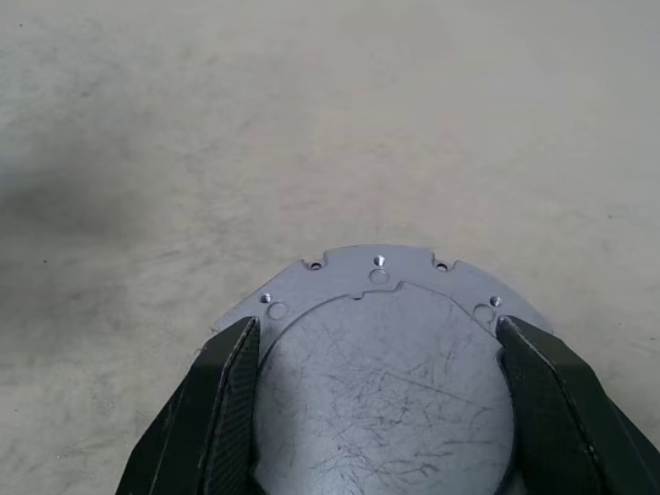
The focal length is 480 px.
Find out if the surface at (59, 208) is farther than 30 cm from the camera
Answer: No
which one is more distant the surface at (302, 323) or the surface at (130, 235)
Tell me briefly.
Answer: The surface at (130, 235) is deeper.
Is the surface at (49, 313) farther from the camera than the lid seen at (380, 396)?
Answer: Yes
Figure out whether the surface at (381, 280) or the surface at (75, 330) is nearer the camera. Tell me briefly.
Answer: The surface at (381, 280).
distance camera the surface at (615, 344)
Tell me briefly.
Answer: 12.7 cm or so.
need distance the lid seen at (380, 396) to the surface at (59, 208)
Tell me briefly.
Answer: I get 13.6 cm.
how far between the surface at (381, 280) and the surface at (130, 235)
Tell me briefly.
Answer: About 9.1 cm apart.
